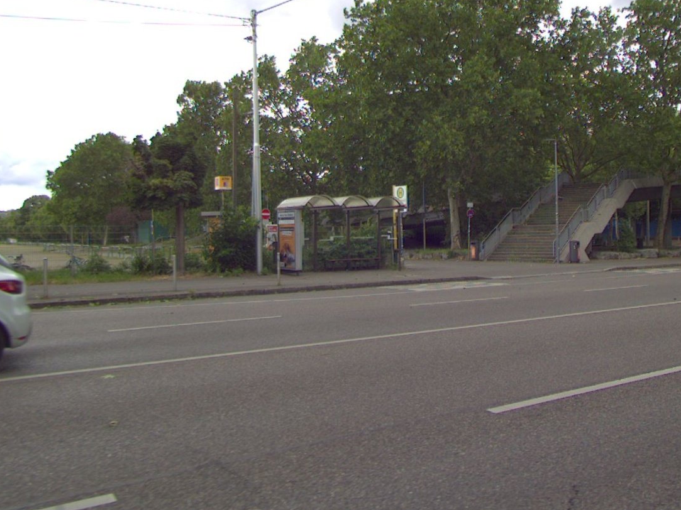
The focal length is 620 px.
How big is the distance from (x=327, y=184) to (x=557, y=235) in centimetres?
2484

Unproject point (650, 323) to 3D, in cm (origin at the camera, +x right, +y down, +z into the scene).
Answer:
(467, 99, 925)

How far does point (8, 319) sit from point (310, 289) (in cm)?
943

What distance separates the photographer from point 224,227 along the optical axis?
71.1ft

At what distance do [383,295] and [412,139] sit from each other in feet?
69.5

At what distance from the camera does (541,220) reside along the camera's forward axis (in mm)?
34903

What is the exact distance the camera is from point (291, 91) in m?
53.1

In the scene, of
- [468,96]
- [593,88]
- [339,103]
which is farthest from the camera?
[593,88]

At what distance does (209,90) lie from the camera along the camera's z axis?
59.7 metres

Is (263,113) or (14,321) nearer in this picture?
(14,321)

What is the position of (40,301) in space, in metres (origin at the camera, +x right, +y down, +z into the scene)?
(-3.26, 0.47, 6.87)

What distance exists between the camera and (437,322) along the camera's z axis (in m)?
9.52

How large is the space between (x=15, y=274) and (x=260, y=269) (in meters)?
14.9

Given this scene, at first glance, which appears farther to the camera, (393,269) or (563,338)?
(393,269)

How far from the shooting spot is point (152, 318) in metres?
10.3

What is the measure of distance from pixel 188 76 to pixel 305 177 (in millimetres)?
17566

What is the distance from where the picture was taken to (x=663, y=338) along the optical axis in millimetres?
8109

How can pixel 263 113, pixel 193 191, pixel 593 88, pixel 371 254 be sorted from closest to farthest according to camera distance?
pixel 193 191 → pixel 371 254 → pixel 593 88 → pixel 263 113

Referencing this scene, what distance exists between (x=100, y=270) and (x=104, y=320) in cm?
57

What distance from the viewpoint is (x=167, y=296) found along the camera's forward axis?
14922 millimetres

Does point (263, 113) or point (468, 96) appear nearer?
point (468, 96)

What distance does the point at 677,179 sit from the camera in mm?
43398

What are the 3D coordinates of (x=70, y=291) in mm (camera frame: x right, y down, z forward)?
(-2997, 385, 7022)
